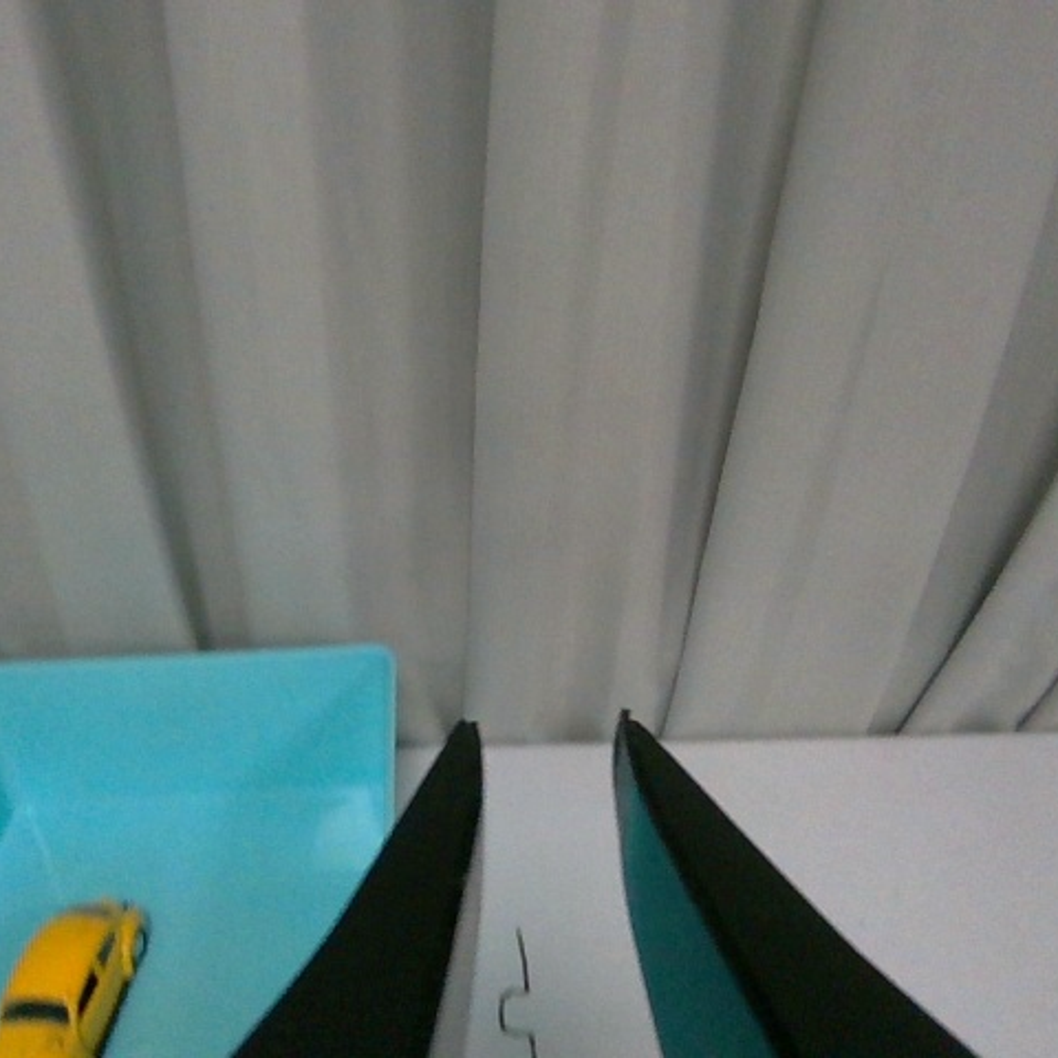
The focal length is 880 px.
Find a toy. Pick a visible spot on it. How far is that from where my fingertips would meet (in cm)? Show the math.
Where the fingertips would meet: pixel (530, 727), depth ≈ 10.2 cm
Toy: pixel (62, 986), depth ≈ 38.0 cm
Ahead = object depth - fingertip depth = 38.0 - 10.2 = 27.8 cm
Right of the fingertips ≈ -17.9 cm
Down from the fingertips ≈ 17.3 cm
Total distance = √(ahead² + right² + down²) = √(27.8² + (-17.9)² + 17.3²) = 37.3 cm
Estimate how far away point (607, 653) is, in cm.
51.2
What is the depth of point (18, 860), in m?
0.483
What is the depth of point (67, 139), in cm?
35.2
